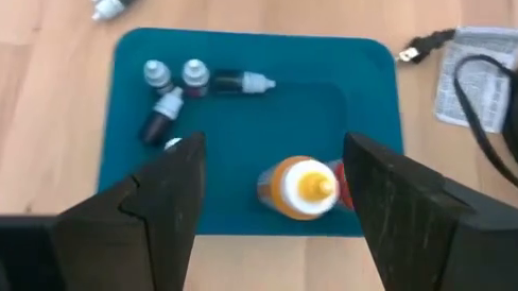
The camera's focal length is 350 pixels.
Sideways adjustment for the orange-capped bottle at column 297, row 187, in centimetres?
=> right by 1.6 centimetres
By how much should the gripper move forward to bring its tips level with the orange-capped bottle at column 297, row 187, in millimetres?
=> about 50 millimetres
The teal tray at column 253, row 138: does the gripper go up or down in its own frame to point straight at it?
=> down
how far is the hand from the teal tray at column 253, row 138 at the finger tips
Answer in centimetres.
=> about 16.4 centimetres
